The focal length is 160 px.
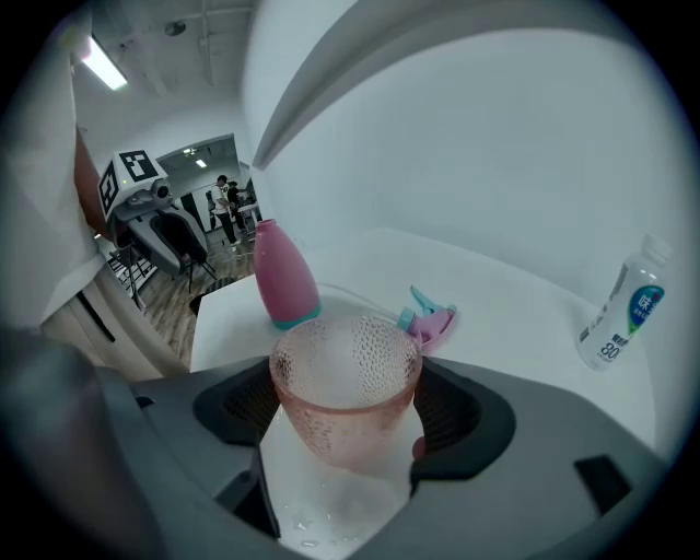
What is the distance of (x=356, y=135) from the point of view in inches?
22.27

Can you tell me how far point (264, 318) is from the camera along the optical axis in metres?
0.26

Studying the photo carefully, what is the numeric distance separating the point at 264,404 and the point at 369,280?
0.882 ft

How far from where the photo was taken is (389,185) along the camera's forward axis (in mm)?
551

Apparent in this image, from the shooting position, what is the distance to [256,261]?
0.19m

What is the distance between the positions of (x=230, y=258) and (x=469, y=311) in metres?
3.71

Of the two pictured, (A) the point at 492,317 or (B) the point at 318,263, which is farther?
(B) the point at 318,263

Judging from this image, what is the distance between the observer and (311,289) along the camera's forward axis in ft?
0.76

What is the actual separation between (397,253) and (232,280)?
185.3 cm

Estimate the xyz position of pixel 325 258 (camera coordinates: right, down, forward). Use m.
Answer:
(-0.055, -0.047, 0.422)

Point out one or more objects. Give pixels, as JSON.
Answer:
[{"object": "strip light", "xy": [101, 63]}]

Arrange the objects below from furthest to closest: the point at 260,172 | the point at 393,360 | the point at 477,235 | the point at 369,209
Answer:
the point at 260,172
the point at 369,209
the point at 477,235
the point at 393,360

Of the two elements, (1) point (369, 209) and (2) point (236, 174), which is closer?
(1) point (369, 209)

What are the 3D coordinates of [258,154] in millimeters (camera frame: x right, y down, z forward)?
(-1155, -1602, 1737)

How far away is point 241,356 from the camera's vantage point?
19.5cm

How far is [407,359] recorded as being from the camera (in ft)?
0.28

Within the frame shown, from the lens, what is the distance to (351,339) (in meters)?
0.10

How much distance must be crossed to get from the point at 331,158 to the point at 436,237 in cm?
68.8
